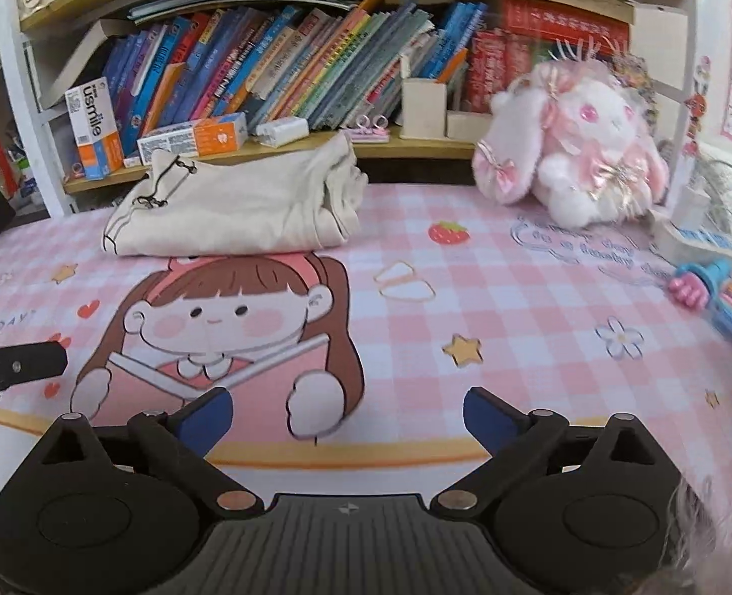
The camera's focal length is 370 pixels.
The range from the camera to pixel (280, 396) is 20.6 cm.
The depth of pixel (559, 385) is 20.3 cm.
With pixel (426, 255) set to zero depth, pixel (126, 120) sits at 12.1 cm.
